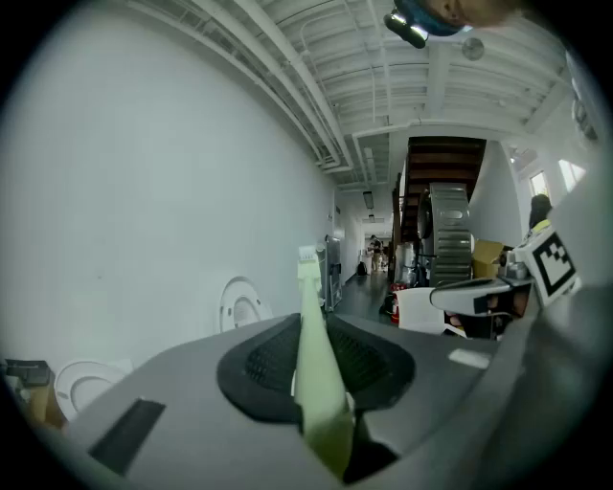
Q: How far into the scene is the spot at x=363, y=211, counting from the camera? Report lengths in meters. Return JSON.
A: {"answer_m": 4.22}
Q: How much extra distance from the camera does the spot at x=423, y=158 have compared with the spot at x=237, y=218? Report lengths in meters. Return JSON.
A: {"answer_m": 0.73}
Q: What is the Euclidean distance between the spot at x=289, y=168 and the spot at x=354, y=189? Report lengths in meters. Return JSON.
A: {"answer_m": 2.25}
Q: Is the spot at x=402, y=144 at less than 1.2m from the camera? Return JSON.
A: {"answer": false}
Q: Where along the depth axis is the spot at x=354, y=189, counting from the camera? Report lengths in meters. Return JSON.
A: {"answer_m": 3.28}
